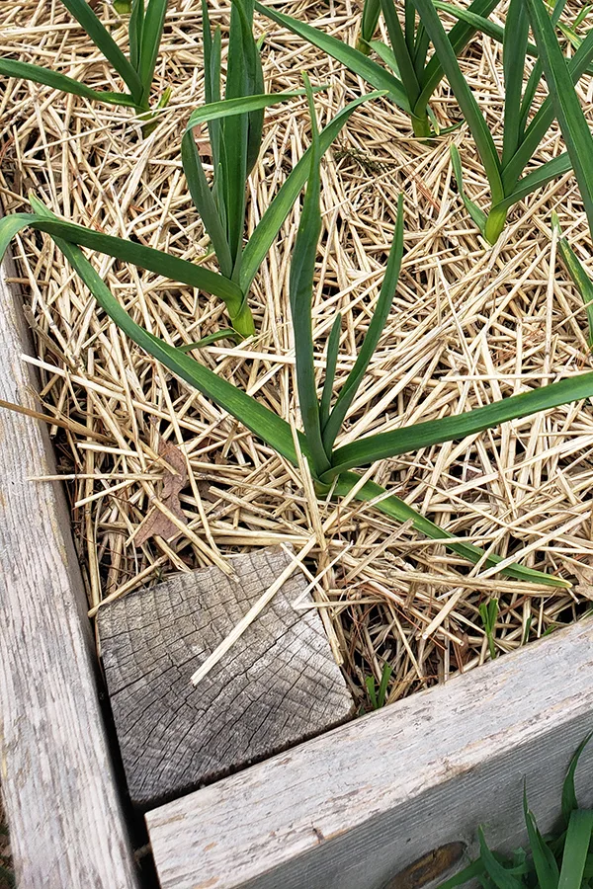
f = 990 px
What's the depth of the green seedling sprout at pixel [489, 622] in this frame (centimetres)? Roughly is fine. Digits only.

44

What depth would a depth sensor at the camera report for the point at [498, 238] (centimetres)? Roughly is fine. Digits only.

55

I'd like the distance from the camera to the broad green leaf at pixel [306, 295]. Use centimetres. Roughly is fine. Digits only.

39

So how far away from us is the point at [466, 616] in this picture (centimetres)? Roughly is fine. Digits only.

46

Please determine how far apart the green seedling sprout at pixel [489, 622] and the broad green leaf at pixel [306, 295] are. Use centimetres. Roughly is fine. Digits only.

17

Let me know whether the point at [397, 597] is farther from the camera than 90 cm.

No

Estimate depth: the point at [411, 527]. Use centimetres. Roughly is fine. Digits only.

46

